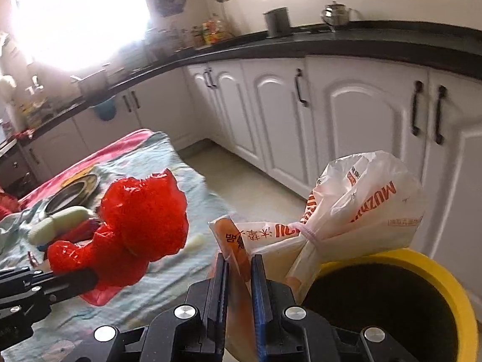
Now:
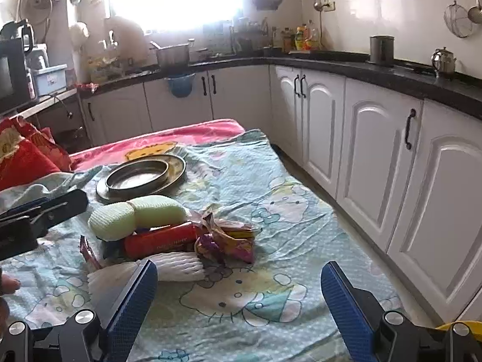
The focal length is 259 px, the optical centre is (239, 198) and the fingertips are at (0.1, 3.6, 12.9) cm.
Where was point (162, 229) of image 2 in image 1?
[74, 228]
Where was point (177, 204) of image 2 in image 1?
[81, 207]
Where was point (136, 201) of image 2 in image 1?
[55, 214]
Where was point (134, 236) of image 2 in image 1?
[56, 238]
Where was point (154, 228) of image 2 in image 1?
[69, 229]
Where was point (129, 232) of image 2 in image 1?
[53, 236]
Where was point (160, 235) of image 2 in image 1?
[72, 233]
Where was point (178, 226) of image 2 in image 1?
[83, 223]
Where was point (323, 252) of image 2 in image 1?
[189, 214]
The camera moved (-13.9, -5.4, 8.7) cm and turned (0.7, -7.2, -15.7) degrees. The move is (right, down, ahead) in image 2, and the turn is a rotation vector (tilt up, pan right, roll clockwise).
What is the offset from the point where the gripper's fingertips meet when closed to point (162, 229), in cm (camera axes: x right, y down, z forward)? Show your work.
In image 1: (74, 228)
Lens distortion: too large to triangulate
Depth by eye: about 31.3 cm
Right of the camera: about -9.6 cm
Down from the camera: about 3.9 cm
Offset = (right, down, depth) - fingertips = (-9.6, 3.9, 31.3) - (0.1, 3.6, 12.9) = (-9.7, 0.3, 18.4) cm
Between the fingers? no
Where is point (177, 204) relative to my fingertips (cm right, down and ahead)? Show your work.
In image 1: (81, 207)
Lens distortion: too large to triangulate
Depth by eye: about 33.5 cm
Right of the camera: about -8.2 cm
Down from the camera: about 0.8 cm
Offset = (right, down, depth) - fingertips = (-8.2, 0.8, 33.5) - (0.1, 3.6, 12.9) = (-8.3, -2.8, 20.6) cm
Between the fingers? no
